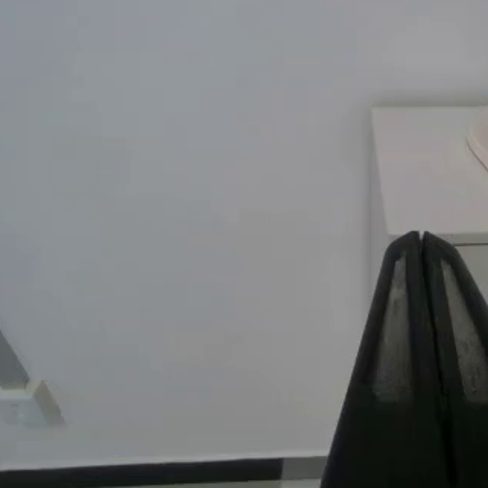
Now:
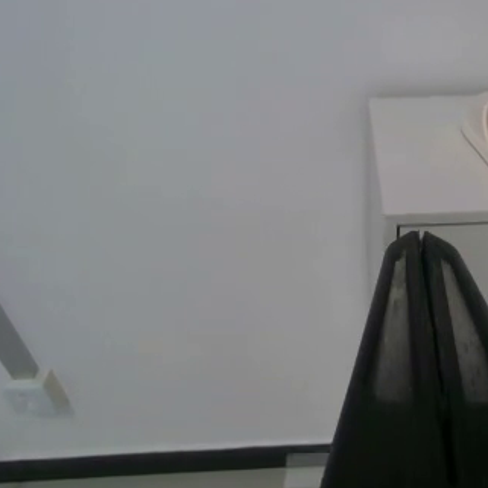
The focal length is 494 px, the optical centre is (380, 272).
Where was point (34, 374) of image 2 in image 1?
[24, 384]
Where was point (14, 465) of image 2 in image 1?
[2, 476]
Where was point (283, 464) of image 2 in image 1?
[278, 476]
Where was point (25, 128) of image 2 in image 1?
[16, 133]
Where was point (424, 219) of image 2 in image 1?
hidden
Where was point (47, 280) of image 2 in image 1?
[39, 289]
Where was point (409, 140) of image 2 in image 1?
[414, 153]
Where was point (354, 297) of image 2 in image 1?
[354, 309]
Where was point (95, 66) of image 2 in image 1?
[89, 70]
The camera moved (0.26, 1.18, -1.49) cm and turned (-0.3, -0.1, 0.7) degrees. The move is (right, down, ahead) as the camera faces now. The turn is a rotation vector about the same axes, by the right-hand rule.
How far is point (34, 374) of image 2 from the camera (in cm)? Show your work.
Same point in image 1: (24, 384)
Lens distortion: too large to triangulate
Depth ≈ 63.9 cm
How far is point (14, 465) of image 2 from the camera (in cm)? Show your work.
Same point in image 1: (2, 476)
Lens distortion: too large to triangulate
Depth ≈ 73.8 cm
